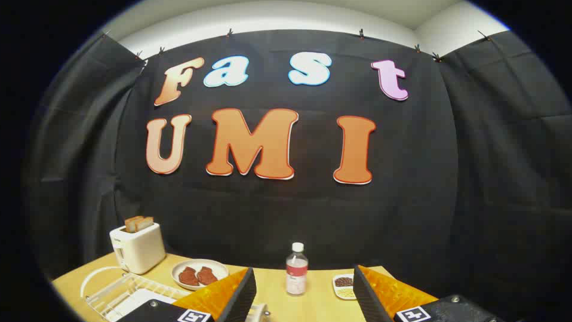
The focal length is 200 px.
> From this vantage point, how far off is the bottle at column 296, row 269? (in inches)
16.0 inches
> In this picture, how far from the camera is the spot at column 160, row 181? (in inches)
29.1 inches
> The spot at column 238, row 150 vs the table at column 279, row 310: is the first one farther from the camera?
Yes
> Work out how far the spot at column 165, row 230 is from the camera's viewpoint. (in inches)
28.1 inches
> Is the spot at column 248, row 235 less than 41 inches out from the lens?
Yes
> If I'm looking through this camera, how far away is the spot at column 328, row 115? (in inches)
28.2 inches
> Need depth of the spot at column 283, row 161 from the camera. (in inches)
27.6 inches
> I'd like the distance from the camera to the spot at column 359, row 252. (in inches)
25.0 inches
